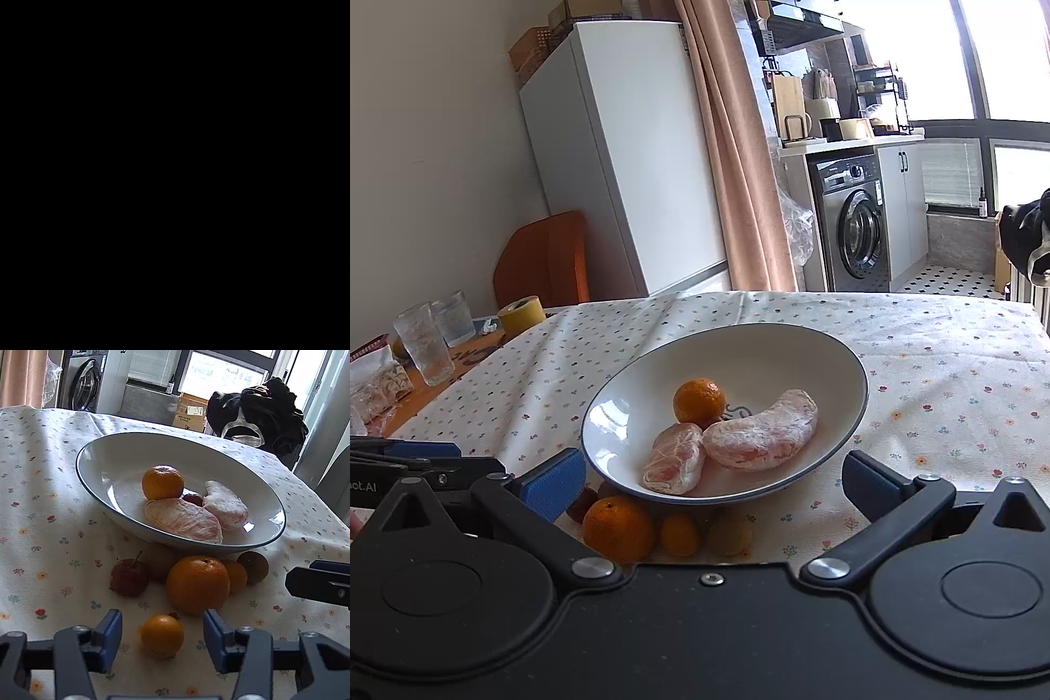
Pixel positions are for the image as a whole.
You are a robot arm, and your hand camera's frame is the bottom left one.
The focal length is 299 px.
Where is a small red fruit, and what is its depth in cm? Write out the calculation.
Location: (128, 578)
Edge pixels: (109, 587), (149, 570)
Apparent size = √((149 − 109)² + (587 − 570)²) = 43 px
Real size ≈ 2.9 cm
Distance from the camera = focal length × real size / apparent size = 299 × 2.9 / 43 = 20.2 cm
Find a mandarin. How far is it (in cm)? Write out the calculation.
Location: (162, 482)
Edge pixels: (142, 485), (183, 480)
Apparent size = √((183 − 142)² + (485 − 480)²) = 41 px
Real size ≈ 3.8 cm
Distance from the camera = focal length × real size / apparent size = 299 × 3.8 / 41 = 27.7 cm
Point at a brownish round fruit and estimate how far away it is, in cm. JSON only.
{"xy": [253, 566], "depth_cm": 23.3}
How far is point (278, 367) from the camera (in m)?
2.153
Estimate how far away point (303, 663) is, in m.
0.080
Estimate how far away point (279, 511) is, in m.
0.277
